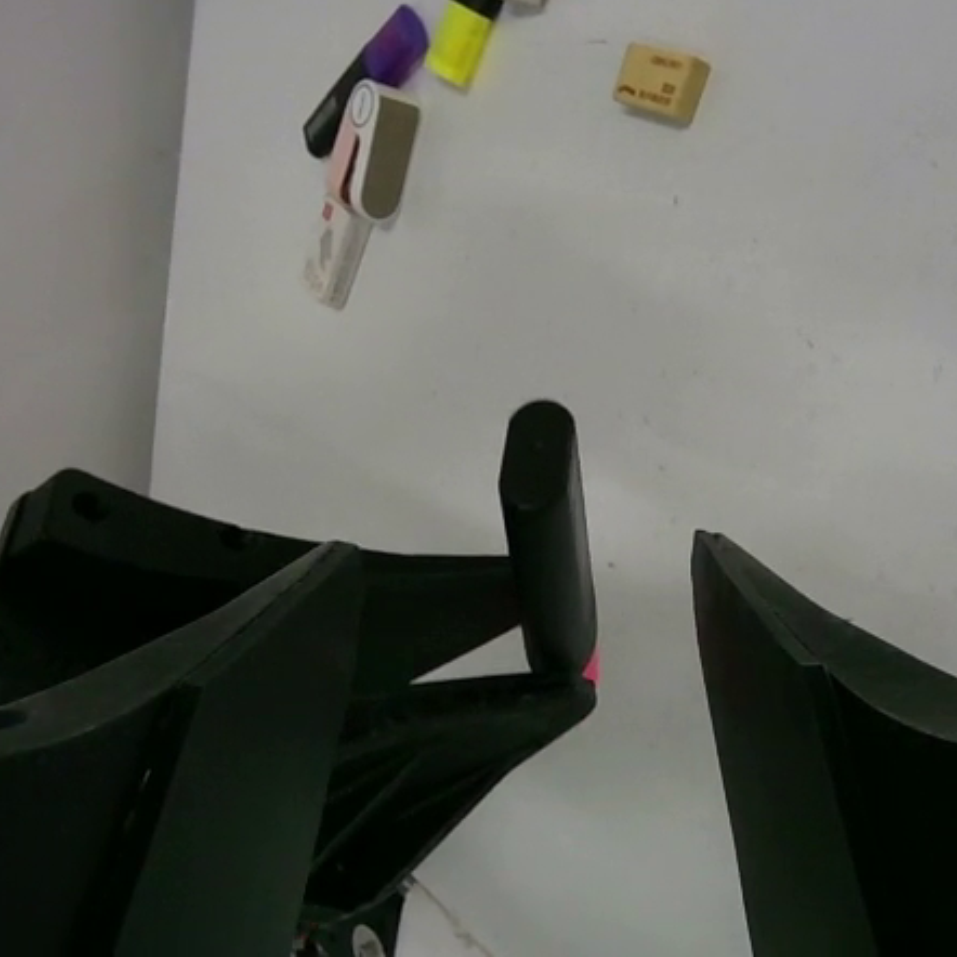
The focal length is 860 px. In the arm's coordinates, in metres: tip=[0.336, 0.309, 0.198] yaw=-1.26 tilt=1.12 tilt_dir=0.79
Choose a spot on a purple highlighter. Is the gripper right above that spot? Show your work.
Purple highlighter: at (392, 46)
Going straight down, the gripper lands at: (545, 552)
Offset right in the image ≈ -0.232 m
Offset up in the image ≈ 0.229 m
Image right, in the arm's axes = (cos(yaw), sin(yaw)) = (cos(-1.26), sin(-1.26)) = (0.306, -0.952)
Image up, in the arm's axes = (-sin(yaw), cos(yaw)) = (0.952, 0.306)
Move = offset right * image right + offset up * image up = -0.232 * (0.306, -0.952) + 0.229 * (0.952, 0.306) = (0.147, 0.291) m
Target = tip + move = (0.336, 0.309) + (0.147, 0.291) = (0.483, 0.600) m
Distance to move = sqrt(0.147^2 + 0.291^2) = 0.326 m
Lined up (within 0.02 m)? 0.326 >= 0.02, so no
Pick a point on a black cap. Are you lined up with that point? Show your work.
Black cap: at (551, 501)
Going straight down, the gripper lands at: (545, 552)
Offset right in the image ≈ 0.006 m
Offset up in the image ≈ 0.009 m
Image right, in the arm's axes = (cos(yaw), sin(yaw)) = (cos(-1.26), sin(-1.26)) = (0.306, -0.952)
Image up, in the arm's axes = (-sin(yaw), cos(yaw)) = (0.952, 0.306)
Move = offset right * image right + offset up * image up = 0.006 * (0.306, -0.952) + 0.009 * (0.952, 0.306) = (0.010, -0.003) m
Target = tip + move = (0.336, 0.309) + (0.010, -0.003) = (0.346, 0.306) m
Distance to move = sqrt(0.010^2 + (-0.003)^2) = 0.010 m
Lined up (within 0.02 m)? 0.010 < 0.02, so yes
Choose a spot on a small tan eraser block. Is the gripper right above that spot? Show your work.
Small tan eraser block: at (661, 83)
Going straight down, the gripper lands at: (545, 552)
Offset right in the image ≈ -0.077 m, after correcting for the viewing angle (in raw pixels, the point is right of the landing spot)
Offset up in the image ≈ 0.160 m
Image right, in the arm's axes = (cos(yaw), sin(yaw)) = (cos(-1.26), sin(-1.26)) = (0.306, -0.952)
Image up, in the arm's axes = (-sin(yaw), cos(yaw)) = (0.952, 0.306)
Move = offset right * image right + offset up * image up = -0.077 * (0.306, -0.952) + 0.160 * (0.952, 0.306) = (0.129, 0.122) m
Target = tip + move = (0.336, 0.309) + (0.129, 0.122) = (0.465, 0.431) m
Distance to move = sqrt(0.129^2 + 0.122^2) = 0.178 m
Lined up (within 0.02 m)? 0.178 >= 0.02, so no
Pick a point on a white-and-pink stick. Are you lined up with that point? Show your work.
White-and-pink stick: at (360, 191)
Going straight down, the gripper lands at: (545, 552)
Offset right in the image ≈ -0.251 m
Offset up in the image ≈ 0.159 m
Image right, in the arm's axes = (cos(yaw), sin(yaw)) = (cos(-1.26), sin(-1.26)) = (0.306, -0.952)
Image up, in the arm's axes = (-sin(yaw), cos(yaw)) = (0.952, 0.306)
Move = offset right * image right + offset up * image up = -0.251 * (0.306, -0.952) + 0.159 * (0.952, 0.306) = (0.075, 0.288) m
Target = tip + move = (0.336, 0.309) + (0.075, 0.288) = (0.411, 0.597) m
Distance to move = sqrt(0.075^2 + 0.288^2) = 0.298 m
Lined up (within 0.02 m)? 0.298 >= 0.02, so no
